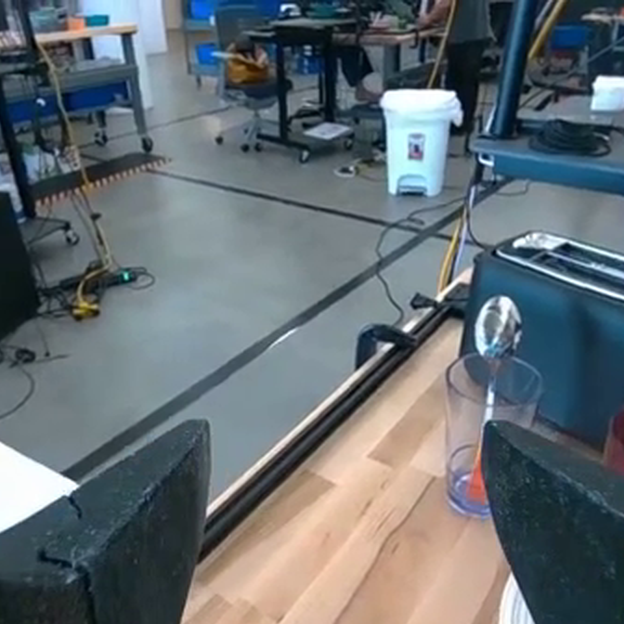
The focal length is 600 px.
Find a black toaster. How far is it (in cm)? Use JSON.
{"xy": [619, 314], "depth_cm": 58.7}
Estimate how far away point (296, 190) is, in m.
4.015
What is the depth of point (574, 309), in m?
0.619
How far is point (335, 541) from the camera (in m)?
0.572
